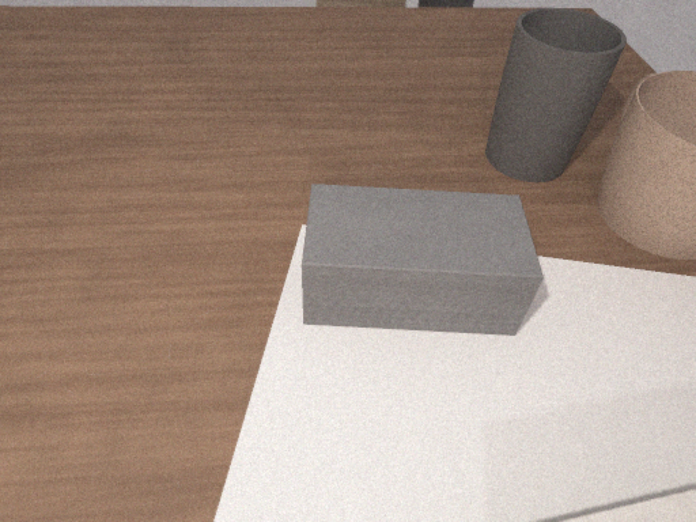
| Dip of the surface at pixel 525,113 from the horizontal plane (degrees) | 88 |
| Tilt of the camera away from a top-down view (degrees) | 43 |
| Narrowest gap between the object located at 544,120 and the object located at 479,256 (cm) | 7.9 |
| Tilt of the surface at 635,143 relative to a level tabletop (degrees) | 88 |
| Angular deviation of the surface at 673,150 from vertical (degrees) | 1 |
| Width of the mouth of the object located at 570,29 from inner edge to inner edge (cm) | 5.9 |
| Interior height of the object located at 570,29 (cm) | 9.2 |
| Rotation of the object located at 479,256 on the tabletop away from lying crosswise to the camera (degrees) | 2 |
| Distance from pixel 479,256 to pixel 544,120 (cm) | 13.4 |
